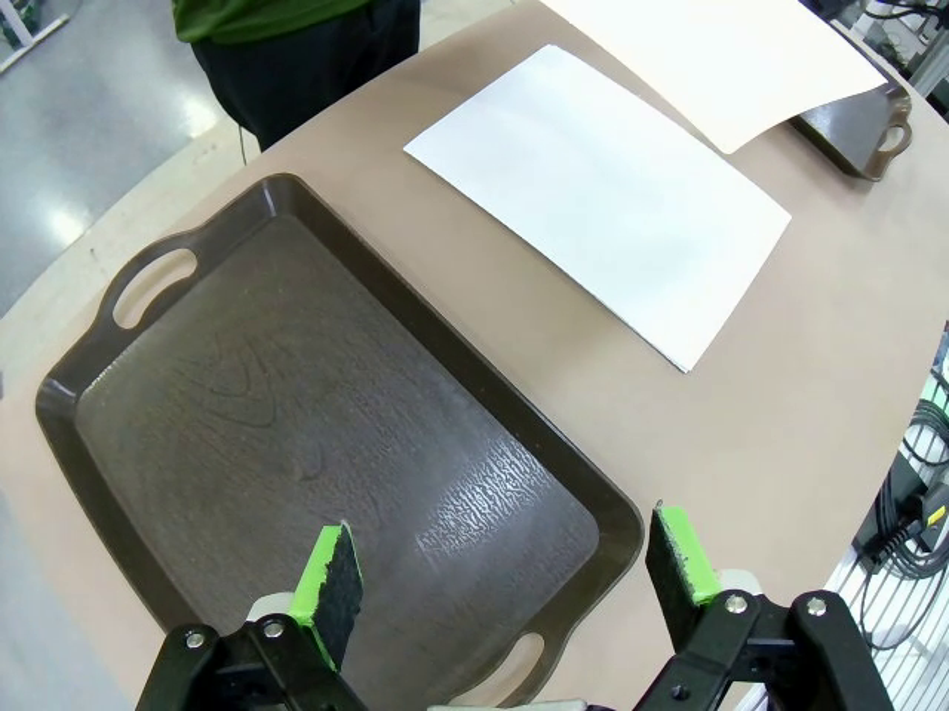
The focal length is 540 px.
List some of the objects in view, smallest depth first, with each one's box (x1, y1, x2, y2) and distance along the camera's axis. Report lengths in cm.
- brown serving tray: [37, 175, 644, 711]; 36.2 cm
- white paper sheet: [405, 46, 790, 372]; 42.6 cm
- black coiled cable: [859, 369, 949, 652]; 46.9 cm
- brown serving tray: [790, 36, 912, 182]; 48.3 cm

